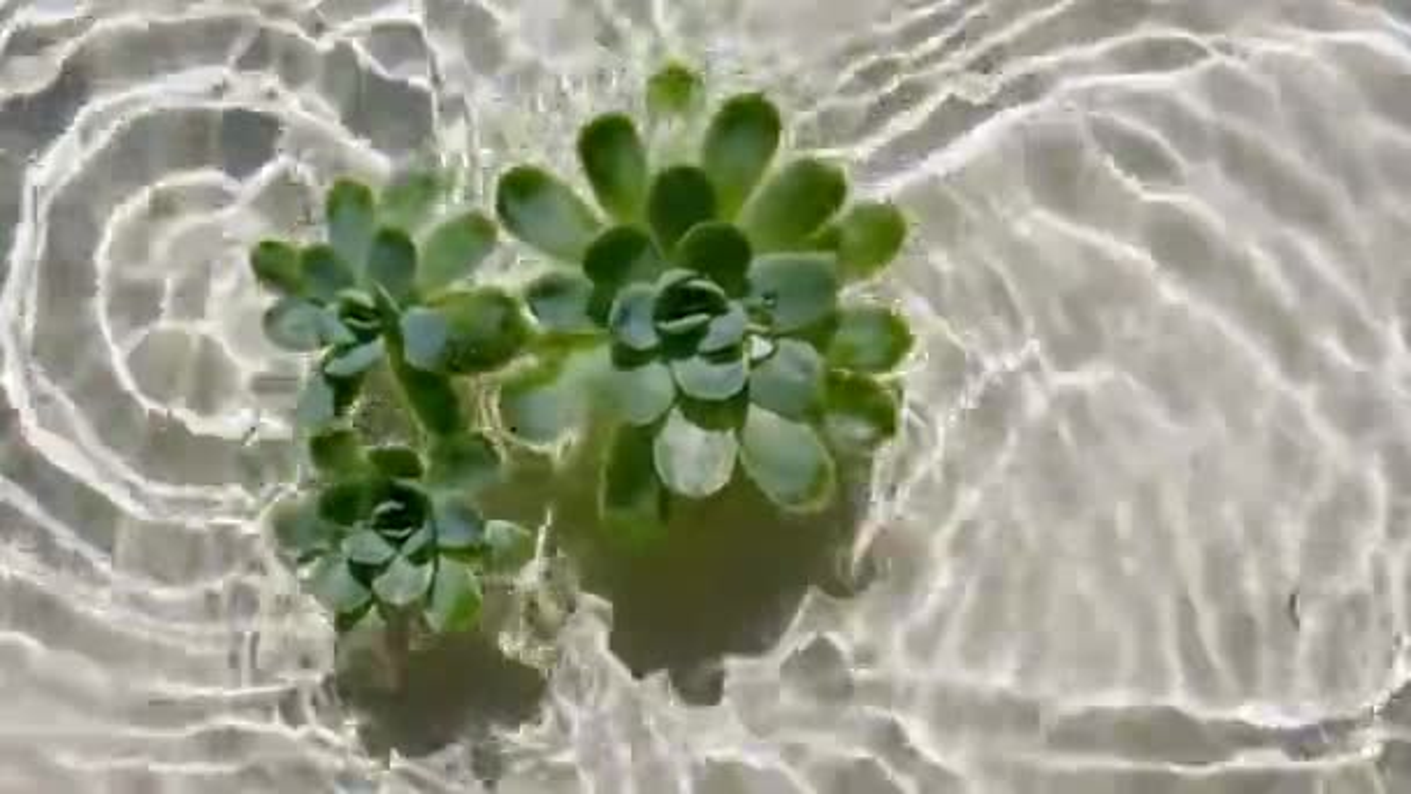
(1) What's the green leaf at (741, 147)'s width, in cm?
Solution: 1.4 cm
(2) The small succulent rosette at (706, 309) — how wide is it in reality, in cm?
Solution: 9.0 cm
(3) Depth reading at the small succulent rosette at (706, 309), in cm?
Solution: 61.8 cm
